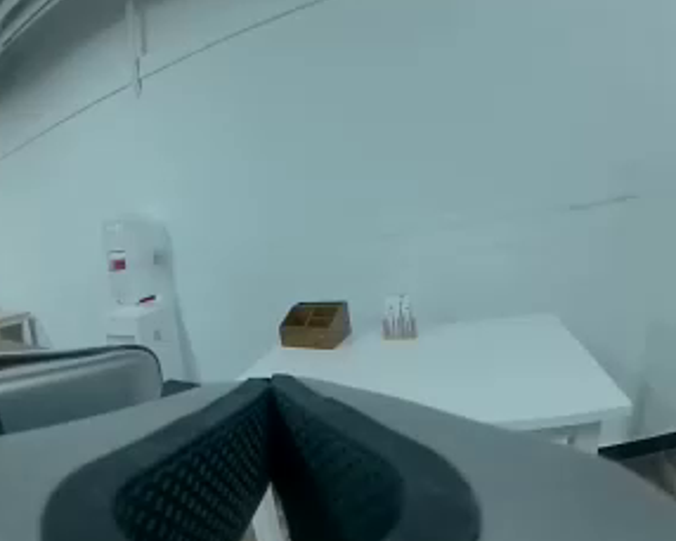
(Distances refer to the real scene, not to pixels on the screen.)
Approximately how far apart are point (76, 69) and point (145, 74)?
29.52 inches

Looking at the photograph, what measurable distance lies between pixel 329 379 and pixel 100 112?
6.644 ft

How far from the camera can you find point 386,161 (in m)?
1.35

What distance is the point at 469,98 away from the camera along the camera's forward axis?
1.23 m

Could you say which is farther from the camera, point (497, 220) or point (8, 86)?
point (8, 86)

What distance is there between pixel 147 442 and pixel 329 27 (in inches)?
63.69

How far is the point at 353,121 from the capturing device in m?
1.35

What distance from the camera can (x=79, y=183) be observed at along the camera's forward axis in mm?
1857

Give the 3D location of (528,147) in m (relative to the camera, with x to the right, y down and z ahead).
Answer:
(0.706, -0.417, 1.209)

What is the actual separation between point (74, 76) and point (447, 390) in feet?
8.83

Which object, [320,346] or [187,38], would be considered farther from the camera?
[187,38]

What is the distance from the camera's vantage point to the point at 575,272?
1.24m

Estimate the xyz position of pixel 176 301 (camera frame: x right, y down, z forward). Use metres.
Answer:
(-0.837, 0.184, 1.766)

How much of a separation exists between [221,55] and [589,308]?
6.250 ft

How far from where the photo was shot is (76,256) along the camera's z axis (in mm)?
1960

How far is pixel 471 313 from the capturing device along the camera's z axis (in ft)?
4.50

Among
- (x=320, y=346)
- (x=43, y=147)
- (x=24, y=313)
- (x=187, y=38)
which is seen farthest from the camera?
(x=24, y=313)

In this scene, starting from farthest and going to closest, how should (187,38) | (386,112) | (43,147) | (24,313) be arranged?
(24,313) > (43,147) > (187,38) > (386,112)

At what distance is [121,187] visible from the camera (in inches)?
68.98

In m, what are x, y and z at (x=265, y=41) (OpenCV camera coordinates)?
(-0.300, -1.032, 1.376)

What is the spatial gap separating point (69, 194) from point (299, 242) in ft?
5.49

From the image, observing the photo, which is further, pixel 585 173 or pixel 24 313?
pixel 24 313

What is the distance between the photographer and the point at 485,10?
113.2 centimetres
